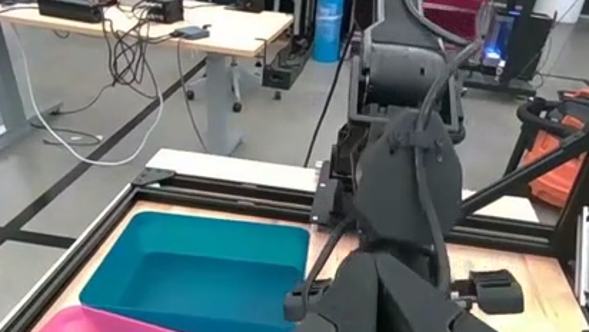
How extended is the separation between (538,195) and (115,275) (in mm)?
2325

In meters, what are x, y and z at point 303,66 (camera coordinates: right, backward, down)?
(0.101, -4.576, -0.958)

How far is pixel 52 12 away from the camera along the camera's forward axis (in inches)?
85.29

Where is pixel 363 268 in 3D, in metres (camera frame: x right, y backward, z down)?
(0.014, -0.093, 0.021)

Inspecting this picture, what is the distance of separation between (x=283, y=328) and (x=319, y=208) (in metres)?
0.29

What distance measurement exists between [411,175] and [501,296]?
0.14 metres

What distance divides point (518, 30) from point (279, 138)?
238.2cm

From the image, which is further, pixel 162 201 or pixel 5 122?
pixel 5 122

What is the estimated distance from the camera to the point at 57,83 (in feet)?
12.08

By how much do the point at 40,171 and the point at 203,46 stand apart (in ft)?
4.22

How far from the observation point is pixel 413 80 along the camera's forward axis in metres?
0.35

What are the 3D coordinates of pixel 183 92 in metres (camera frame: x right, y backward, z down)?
(-0.831, -3.636, -0.552)

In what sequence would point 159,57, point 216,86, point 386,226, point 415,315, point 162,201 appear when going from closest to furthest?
point 415,315 < point 386,226 < point 162,201 < point 216,86 < point 159,57

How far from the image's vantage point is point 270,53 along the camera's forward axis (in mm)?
2299

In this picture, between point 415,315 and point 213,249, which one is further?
point 213,249

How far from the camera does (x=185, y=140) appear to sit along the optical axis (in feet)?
9.98

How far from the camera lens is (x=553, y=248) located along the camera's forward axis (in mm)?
746

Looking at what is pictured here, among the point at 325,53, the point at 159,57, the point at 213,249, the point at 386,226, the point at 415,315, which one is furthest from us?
the point at 325,53

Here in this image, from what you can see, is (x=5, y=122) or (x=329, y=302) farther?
(x=5, y=122)

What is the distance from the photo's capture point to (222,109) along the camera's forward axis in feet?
9.11

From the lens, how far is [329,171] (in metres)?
0.86

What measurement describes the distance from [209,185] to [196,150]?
211.6 cm

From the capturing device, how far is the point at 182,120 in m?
3.29
